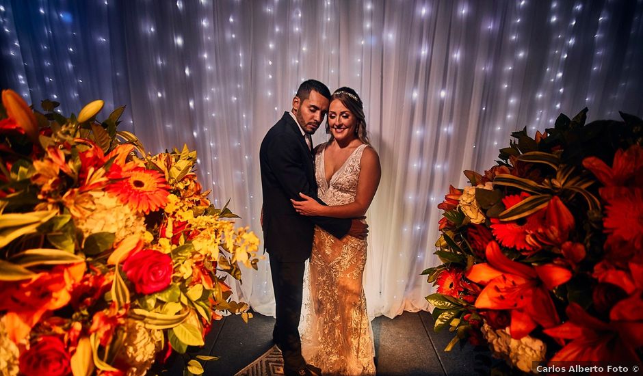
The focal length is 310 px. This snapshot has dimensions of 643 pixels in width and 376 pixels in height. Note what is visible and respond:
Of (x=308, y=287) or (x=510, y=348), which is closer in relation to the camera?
(x=510, y=348)

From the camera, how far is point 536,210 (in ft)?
2.25

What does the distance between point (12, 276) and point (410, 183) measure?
2322 millimetres

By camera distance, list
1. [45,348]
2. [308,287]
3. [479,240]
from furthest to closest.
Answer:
[308,287] → [479,240] → [45,348]

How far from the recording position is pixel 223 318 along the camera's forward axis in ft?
8.08

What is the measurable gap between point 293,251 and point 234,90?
4.28 feet

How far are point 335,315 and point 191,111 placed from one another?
5.91ft

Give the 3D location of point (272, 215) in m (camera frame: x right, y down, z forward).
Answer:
(-0.29, 0.16, 1.80)

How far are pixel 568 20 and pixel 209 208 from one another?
271 centimetres

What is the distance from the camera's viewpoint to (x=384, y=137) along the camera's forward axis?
2303 millimetres

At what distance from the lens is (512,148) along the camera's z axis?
94 cm

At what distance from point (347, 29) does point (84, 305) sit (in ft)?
7.05

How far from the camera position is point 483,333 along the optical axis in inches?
29.9

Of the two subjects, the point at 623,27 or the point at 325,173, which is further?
the point at 623,27

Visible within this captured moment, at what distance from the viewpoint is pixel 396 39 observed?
215 cm

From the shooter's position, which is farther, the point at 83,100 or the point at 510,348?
the point at 83,100

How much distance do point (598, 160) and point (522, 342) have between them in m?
0.41

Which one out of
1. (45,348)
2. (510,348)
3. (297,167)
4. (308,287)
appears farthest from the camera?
(308,287)

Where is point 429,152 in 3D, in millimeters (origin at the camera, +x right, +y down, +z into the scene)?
(843, -274, 2389)

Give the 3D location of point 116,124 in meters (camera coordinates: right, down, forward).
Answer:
(-0.52, -0.16, 0.79)

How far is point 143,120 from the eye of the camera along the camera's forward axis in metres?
2.37

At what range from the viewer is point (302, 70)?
2219 mm

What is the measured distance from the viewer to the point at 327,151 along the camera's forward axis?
1.86 metres
